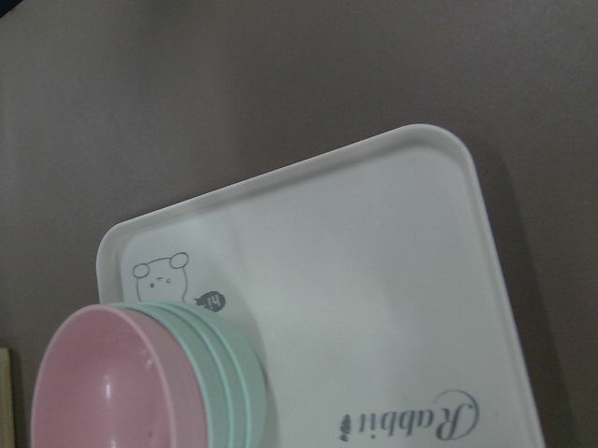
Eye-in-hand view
Please tell me whether the spot at (x=472, y=420) or the spot at (x=112, y=210) is farther from the camera. Between the spot at (x=112, y=210) and the spot at (x=472, y=420), the one that lies farther from the camera is the spot at (x=112, y=210).
Report the depth value at the spot at (x=318, y=133). Use cm. A rough figure will do. The camera is separated from the spot at (x=318, y=133) by 30 cm.
Depth to the spot at (x=574, y=161), please. Use cm. A rough figure will do. The distance from the camera to the spot at (x=574, y=161) is 23 cm.
